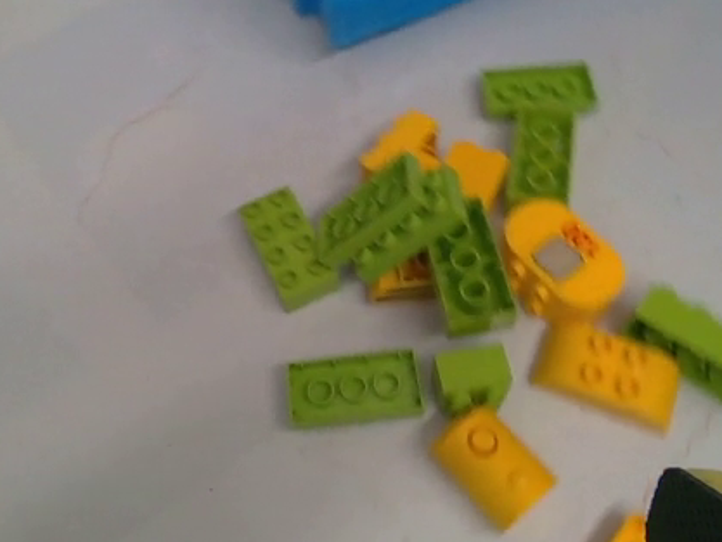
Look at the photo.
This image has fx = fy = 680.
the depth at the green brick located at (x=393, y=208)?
roughly 12.6 inches

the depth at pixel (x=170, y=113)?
roughly 17.0 inches

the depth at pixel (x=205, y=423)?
roughly 13.2 inches

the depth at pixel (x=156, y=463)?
roughly 12.9 inches

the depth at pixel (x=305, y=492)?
roughly 12.6 inches

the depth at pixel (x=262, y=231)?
roughly 14.3 inches

